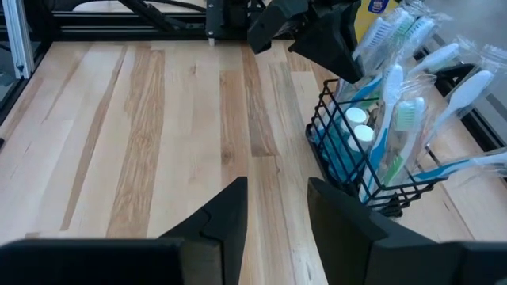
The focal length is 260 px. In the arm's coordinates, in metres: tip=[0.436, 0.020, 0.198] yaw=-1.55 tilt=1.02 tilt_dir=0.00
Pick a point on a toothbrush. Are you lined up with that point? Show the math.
Toothbrush: at (470, 89)
Spot straight below the gripper: (254, 280)
Offset right in the image ≈ 0.154 m
Offset up in the image ≈ 0.098 m
Image right, in the arm's axes = (cos(yaw), sin(yaw)) = (cos(-1.55), sin(-1.55)) = (0.021, -1.000)
Image up, in the arm's axes = (-sin(yaw), cos(yaw)) = (1.000, 0.021)
Move = offset right * image right + offset up * image up = 0.154 * (0.021, -1.000) + 0.098 * (1.000, 0.021) = (0.101, -0.152) m
Target = tip + move = (0.436, 0.020) + (0.101, -0.152) = (0.537, -0.132) m
Distance to move = sqrt(0.101^2 + (-0.152)^2) = 0.182 m
Lined up (within 0.02 m)? 0.182 >= 0.02, so no
